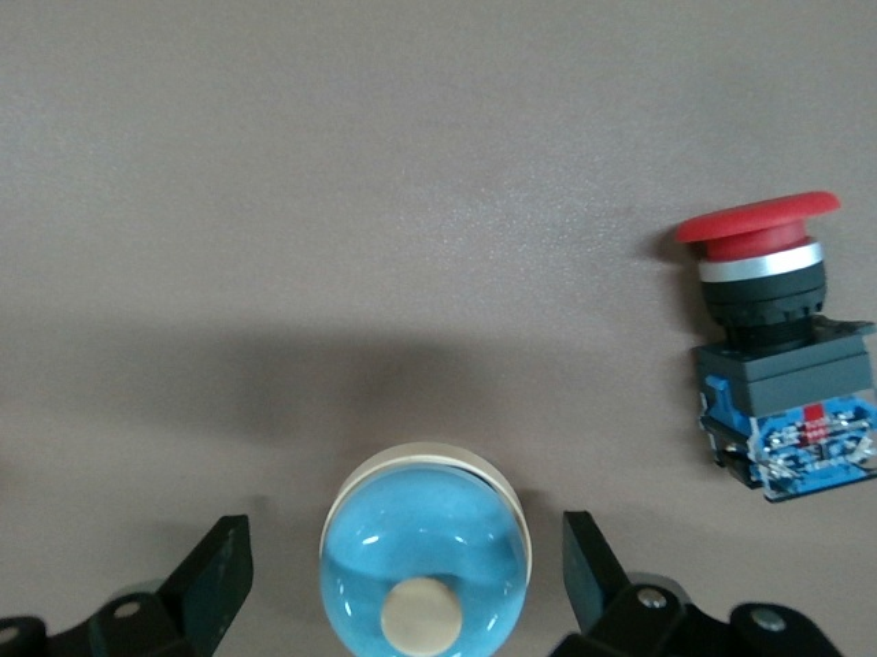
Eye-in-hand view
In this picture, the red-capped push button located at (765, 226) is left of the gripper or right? Right
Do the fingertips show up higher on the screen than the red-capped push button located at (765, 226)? No
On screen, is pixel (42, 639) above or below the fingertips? Below
